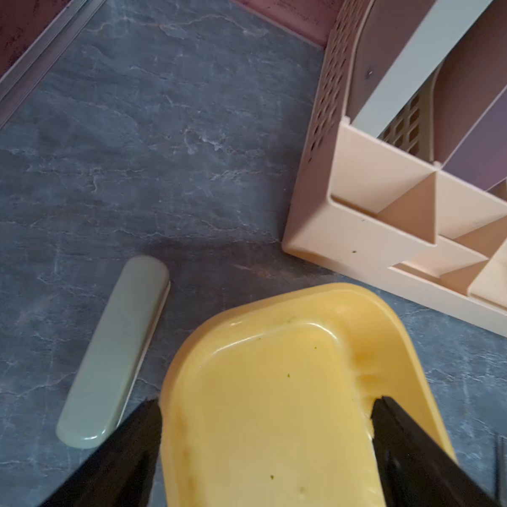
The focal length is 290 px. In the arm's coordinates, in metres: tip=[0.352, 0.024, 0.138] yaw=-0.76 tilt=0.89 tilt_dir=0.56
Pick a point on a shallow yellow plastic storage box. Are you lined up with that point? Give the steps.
Shallow yellow plastic storage box: at (279, 375)
Spot straight below the gripper: (216, 392)
Offset right in the picture: about 0.049 m
Offset up in the picture: about 0.011 m
Picture right, in the arm's axes = (cos(yaw), sin(yaw)) = (cos(-0.76), sin(-0.76)) = (0.725, -0.689)
Picture up, in the arm's axes = (-sin(yaw), cos(yaw)) = (0.689, 0.725)
Move = offset right * picture right + offset up * picture up = 0.049 * (0.725, -0.689) + 0.011 * (0.689, 0.725) = (0.043, -0.026) m
Goal = tip + move = (0.352, 0.024) + (0.043, -0.026) = (0.395, -0.002) m
Length of the move = sqrt(0.043^2 + (-0.026)^2) = 0.050 m
Lined up (within 0.02 m)? 0.050 >= 0.02, so no
